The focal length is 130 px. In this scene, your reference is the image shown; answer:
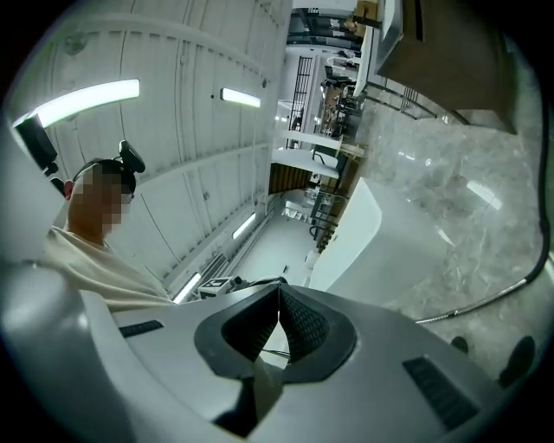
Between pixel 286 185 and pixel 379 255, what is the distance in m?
4.735

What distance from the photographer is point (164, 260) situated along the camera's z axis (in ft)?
5.944

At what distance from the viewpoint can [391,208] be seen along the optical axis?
0.642 metres

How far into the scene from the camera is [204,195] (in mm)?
2319

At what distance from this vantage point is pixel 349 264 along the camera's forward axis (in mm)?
781

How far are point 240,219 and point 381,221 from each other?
3374mm

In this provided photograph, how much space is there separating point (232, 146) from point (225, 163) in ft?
1.394

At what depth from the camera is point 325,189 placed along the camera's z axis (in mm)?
3826

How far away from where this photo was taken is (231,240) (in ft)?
11.637

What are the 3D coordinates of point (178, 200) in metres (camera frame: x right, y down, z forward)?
(-1.610, -0.344, 1.809)

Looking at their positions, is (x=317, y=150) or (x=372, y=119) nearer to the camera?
(x=372, y=119)

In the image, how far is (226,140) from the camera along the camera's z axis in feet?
7.533

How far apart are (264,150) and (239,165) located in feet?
3.749

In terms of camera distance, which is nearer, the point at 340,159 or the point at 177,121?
the point at 177,121

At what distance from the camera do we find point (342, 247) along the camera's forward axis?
1063mm

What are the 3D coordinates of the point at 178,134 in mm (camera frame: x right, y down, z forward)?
(-1415, -1238, 1389)

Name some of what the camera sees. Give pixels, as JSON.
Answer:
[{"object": "wand", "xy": [485, 303]}]

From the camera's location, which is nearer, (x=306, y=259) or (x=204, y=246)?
(x=204, y=246)
